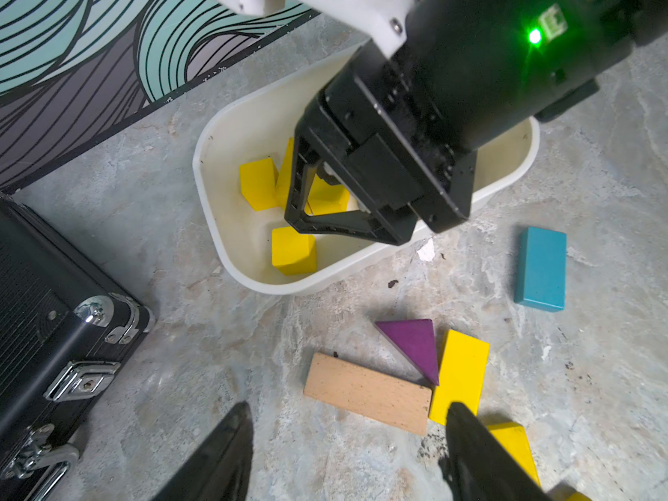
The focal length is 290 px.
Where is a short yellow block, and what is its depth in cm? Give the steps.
Pixel: (291, 245)
Opposite edges: (272, 251), (315, 250)
Size in pixels = sqrt((315 - 272)^2 + (251 - 250)^2) = 43 px
Physical size: about 3.5 cm
Depth = focal length * physical size / size in pixels = 290 * 3.5 / 43 = 23.6 cm
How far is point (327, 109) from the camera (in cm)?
10.1
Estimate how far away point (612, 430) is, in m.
0.20
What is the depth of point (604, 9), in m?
0.07
